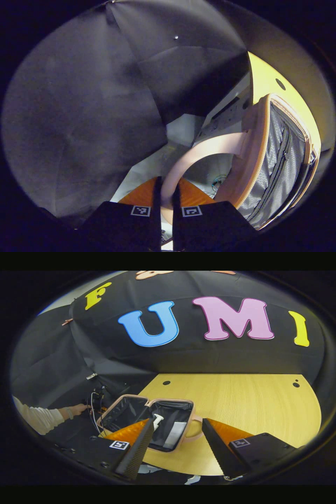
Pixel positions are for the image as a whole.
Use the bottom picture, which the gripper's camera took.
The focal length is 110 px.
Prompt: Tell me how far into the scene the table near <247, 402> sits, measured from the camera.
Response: About 38.2 cm.

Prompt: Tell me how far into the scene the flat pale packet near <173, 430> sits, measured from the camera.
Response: About 37.5 cm.

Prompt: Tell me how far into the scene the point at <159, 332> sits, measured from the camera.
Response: About 52.8 cm.

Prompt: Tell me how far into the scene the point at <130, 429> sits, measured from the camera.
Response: About 10.9 cm.

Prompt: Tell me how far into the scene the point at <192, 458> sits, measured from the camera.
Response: About 25.1 cm.

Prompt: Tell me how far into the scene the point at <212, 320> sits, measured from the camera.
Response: About 38.6 cm.

